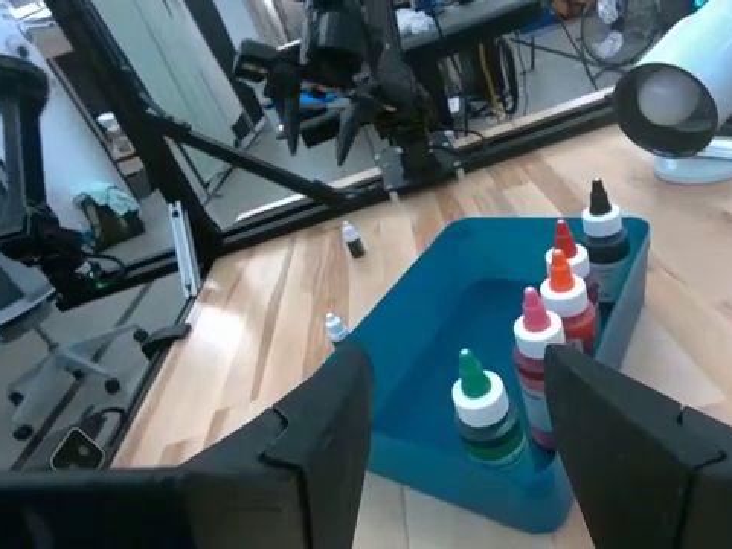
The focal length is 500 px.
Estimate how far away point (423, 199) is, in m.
0.74
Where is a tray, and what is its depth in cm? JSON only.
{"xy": [449, 307], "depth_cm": 48.5}
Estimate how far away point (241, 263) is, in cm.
75.7
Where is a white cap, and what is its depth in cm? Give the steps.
Pixel: (482, 410)
Edges: (457, 409), (504, 393)
Span in pixels = sqrt((504 - 457)^2 + (409 - 393)^2) = 50 px
True span: about 2.6 cm
Depth = focal length * true span / span in pixels = 500 * 2.6 / 50 = 26.0 cm
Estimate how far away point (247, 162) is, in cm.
74.0
